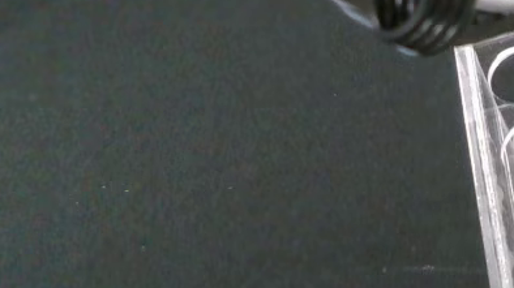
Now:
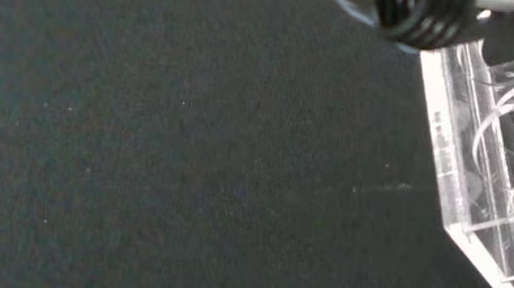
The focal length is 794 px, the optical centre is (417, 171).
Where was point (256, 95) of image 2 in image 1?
[297, 180]
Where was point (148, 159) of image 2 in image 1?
[198, 238]
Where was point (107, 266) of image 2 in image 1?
out of view
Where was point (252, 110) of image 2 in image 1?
[293, 193]
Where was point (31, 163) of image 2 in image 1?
[90, 241]
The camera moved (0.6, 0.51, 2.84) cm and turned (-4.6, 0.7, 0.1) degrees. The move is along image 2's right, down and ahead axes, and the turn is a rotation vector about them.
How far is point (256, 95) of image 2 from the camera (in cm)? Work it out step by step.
In image 1: (297, 180)
Lens distortion: small
Corrected for the turn = (297, 180) rotated by (4.6, -0.7, -0.1) degrees = (287, 116)
Disparity in x = 287 - 256 = 31 px
Pixels from centre = 287 - 417 = -130 px
Depth = (focal length · move right - pixels from centre · move ahead) / disparity = (794 · 0.6 - (-130) · 2.84) / 31 = (476.4 - (-369.2)) / 31 = 845.6 / 31 = 27.3 cm
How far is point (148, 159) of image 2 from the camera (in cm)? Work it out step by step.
In image 1: (198, 238)
Lens distortion: small
Corrected for the turn = (198, 238) rotated by (4.6, -0.7, -0.1) degrees = (188, 175)
Disparity in x = 188 - 148 = 40 px
Pixels from centre = 188 - 417 = -229 px
Depth = (focal length · move right - pixels from centre · move ahead) / disparity = (794 · 0.6 - (-229) · 2.84) / 40 = (476.4 - (-650.36)) / 40 = 1126.76 / 40 = 28.2 cm
